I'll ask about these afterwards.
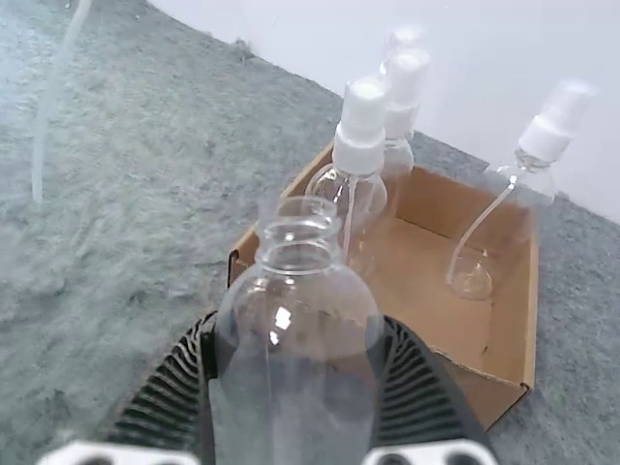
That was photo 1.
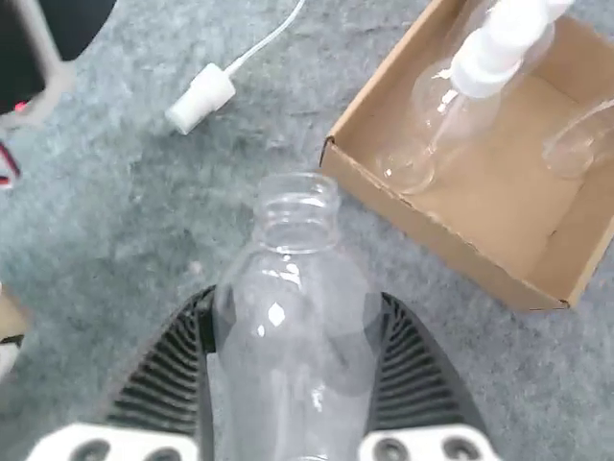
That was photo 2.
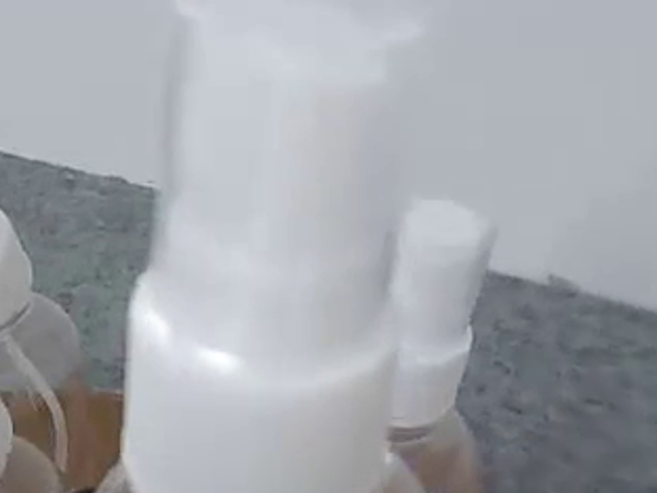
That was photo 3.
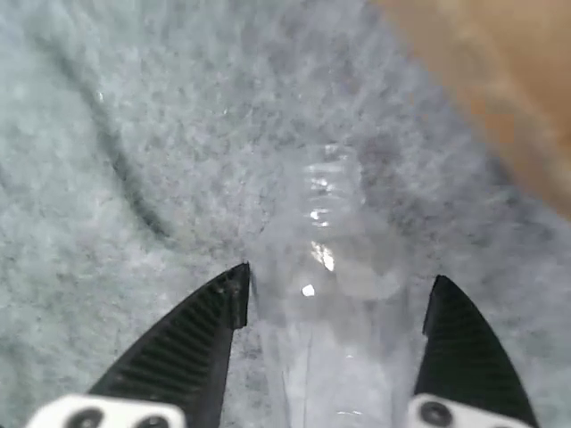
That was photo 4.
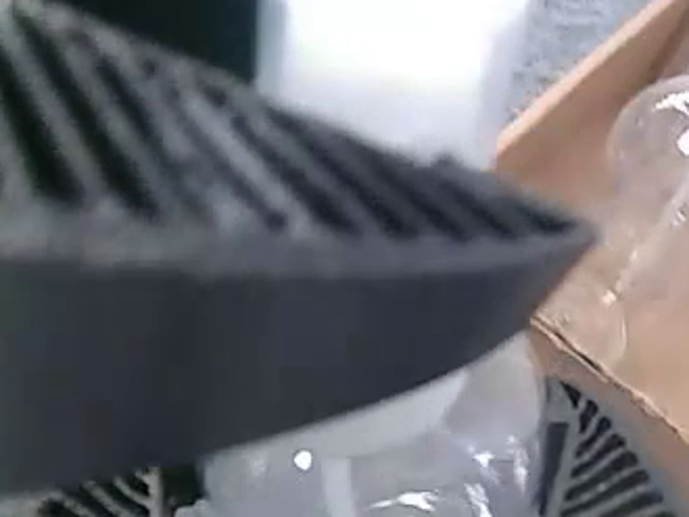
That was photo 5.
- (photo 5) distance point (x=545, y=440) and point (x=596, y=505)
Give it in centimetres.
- 1.1 cm.
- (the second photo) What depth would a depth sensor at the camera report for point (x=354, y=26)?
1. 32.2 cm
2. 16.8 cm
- 1. 32.2 cm
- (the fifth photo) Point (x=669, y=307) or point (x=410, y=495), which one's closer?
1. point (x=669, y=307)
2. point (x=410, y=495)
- 2. point (x=410, y=495)
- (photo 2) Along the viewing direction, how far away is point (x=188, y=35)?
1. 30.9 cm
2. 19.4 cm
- 1. 30.9 cm
